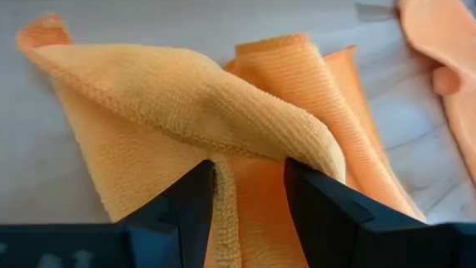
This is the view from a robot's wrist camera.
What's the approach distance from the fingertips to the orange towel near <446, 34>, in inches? ~8.4in
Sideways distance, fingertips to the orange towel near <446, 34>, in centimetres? right 23.6cm
